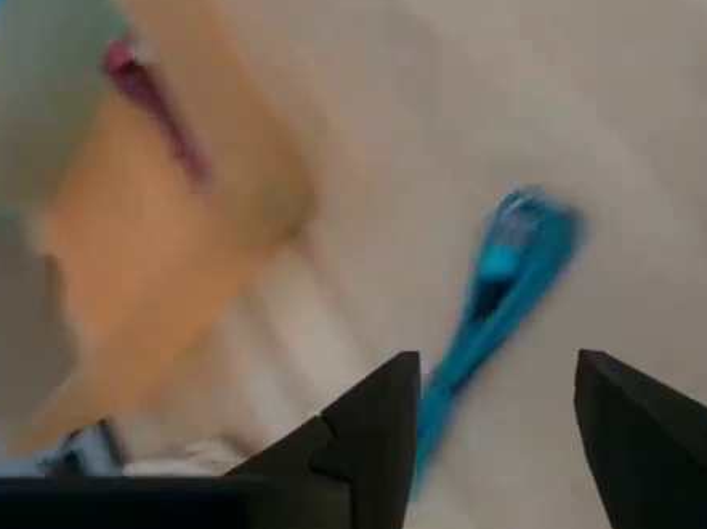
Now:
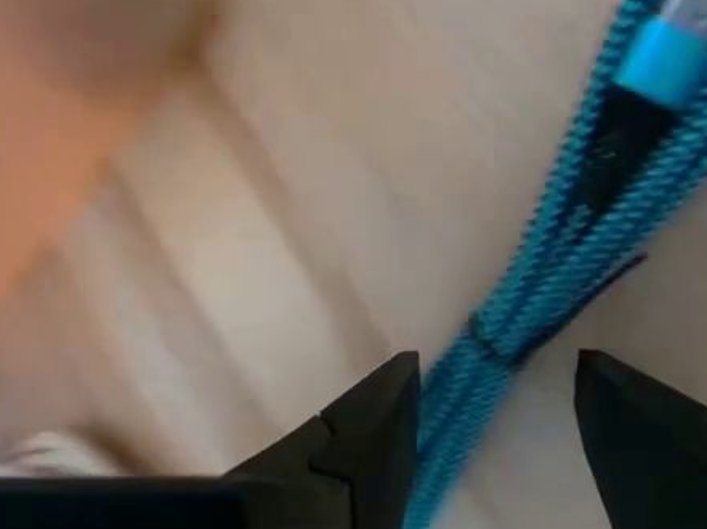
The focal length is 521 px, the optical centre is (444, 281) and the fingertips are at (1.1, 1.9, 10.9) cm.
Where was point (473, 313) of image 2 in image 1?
[435, 367]
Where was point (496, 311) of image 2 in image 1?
[445, 365]
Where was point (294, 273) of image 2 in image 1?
[349, 347]
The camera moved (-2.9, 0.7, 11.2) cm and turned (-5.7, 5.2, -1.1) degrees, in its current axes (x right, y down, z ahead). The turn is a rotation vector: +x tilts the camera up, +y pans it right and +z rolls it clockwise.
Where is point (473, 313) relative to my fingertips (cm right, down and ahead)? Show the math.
In image 1: (435, 367)
Lens distortion: small
Without the rotation = (435, 367) rotated by (5.7, -5.2, 1.1) degrees = (387, 314)
Parallax in x = 387 - 473 = -86 px
Pixels from centre = 387 - 444 = -57 px
Depth = (focal length * move right - pixels from centre * move ahead) / parallax = (521 * (-2.9) - (-57) * 11.2) / (-86) = (-1510.9 - (-638.4)) / (-86) = -872.5 / (-86) = 10.1 cm
Right of the camera = (x - centre x) * depth / focal length = (473 - 444) * 10.1 / 521 = 0.6 cm
Down from the camera = (y - centre y) * depth / focal length = (313 - 281) * 10.1 / 521 = 0.6 cm
From the fingertips = (right, down, depth) - fingertips = (0.6, 0.6, 10.1) - (1.1, 1.9, 10.9) = (-0.5, -1.3, -0.8) cm
Would closing now pinch that exact spot? maybe
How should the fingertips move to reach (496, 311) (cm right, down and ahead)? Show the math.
In image 1: (445, 365)
Lens distortion: small
Without the rotation = (445, 365) rotated by (5.7, -5.2, 1.1) degrees = (397, 312)
Parallax in x = 397 - 496 = -99 px
Pixels from centre = 397 - 444 = -47 px
Depth = (focal length * move right - pixels from centre * move ahead) / parallax = (521 * (-2.9) - (-47) * 11.2) / (-99) = (-1510.9 - (-526.4)) / (-99) = -984.5 / (-99) = 9.9 cm
Right of the camera = (x - centre x) * depth / focal length = (496 - 444) * 9.9 / 521 = 1.0 cm
Down from the camera = (y - centre y) * depth / focal length = (311 - 281) * 9.9 / 521 = 0.6 cm
From the fingertips = (right, down, depth) - fingertips = (1.0, 0.6, 9.9) - (1.1, 1.9, 10.9) = (-0.1, -1.3, -1.0) cm
Would closing now pinch that exact spot? maybe
